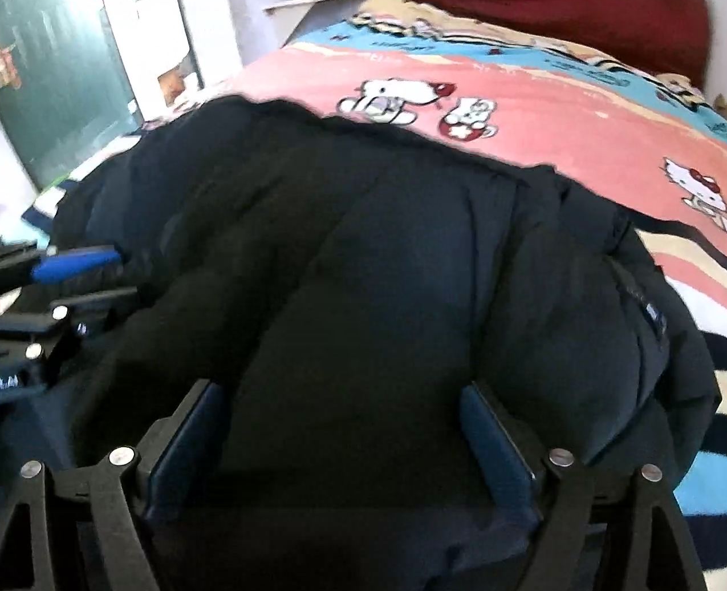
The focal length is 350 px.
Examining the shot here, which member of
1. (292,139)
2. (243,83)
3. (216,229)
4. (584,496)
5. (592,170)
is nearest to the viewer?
(584,496)

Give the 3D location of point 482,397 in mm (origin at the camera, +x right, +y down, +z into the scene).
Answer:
(35, 29, 95)

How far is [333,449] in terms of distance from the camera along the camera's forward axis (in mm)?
96

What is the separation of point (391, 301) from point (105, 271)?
0.551 ft

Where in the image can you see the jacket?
(190,253)

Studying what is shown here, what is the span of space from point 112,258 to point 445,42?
1079 mm

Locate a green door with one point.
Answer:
[42, 43]

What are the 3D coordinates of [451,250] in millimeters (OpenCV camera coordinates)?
(36, -18, 139)

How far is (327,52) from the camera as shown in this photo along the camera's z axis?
78.0 centimetres

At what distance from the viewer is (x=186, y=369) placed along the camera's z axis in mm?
117

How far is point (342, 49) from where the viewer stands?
802 millimetres

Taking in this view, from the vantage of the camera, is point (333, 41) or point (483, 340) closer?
point (483, 340)

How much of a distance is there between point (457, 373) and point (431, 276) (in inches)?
1.53

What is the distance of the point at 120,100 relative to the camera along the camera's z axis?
1.384 meters

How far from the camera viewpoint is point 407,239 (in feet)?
0.455

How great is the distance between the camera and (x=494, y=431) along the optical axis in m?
0.083

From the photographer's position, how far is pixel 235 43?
0.991 m

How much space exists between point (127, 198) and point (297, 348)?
0.569 ft

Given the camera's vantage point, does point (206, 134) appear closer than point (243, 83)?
Yes
